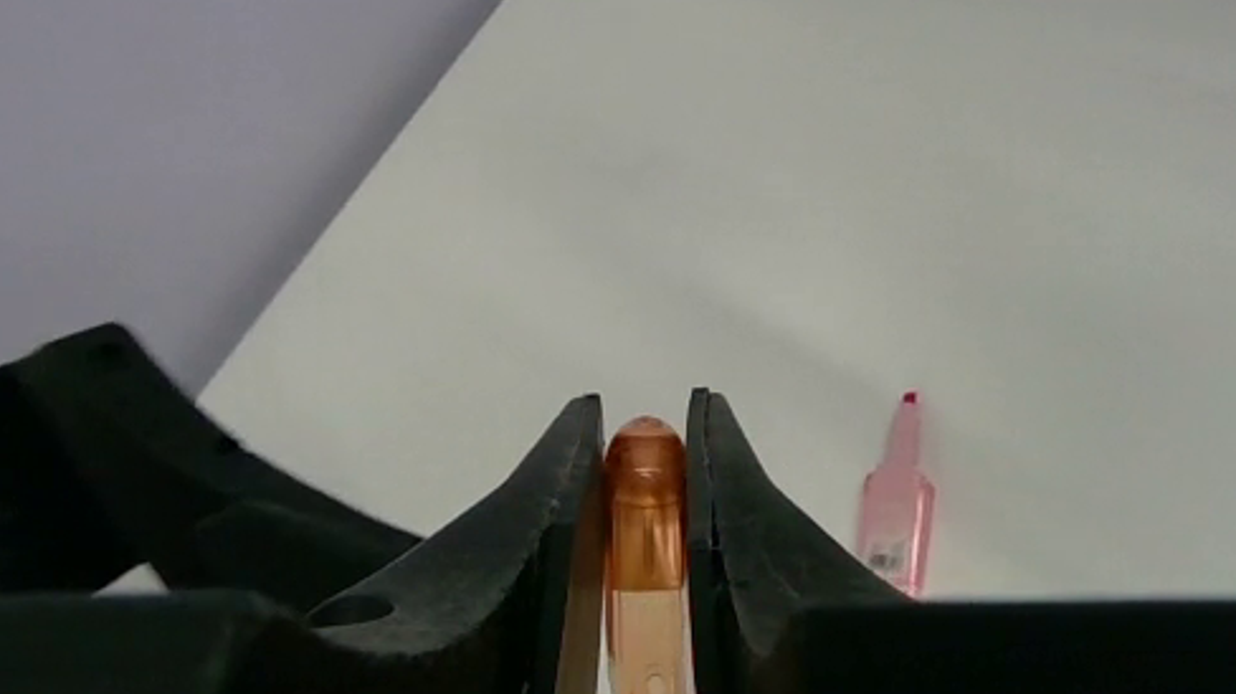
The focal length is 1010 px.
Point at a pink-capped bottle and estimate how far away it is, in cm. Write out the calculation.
Location: (897, 495)
Endpoints: (865, 489), (933, 495)
Size in the image = sqrt((933 - 865)^2 + (495 - 489)^2) = 68 px
Actual size: about 2.5 cm
Distance from the camera = focal length * actual size / size in the image = 1010 * 2.5 / 68 = 37.1 cm
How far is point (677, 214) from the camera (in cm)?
49.4
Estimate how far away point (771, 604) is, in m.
0.07
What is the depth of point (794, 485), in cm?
40.3
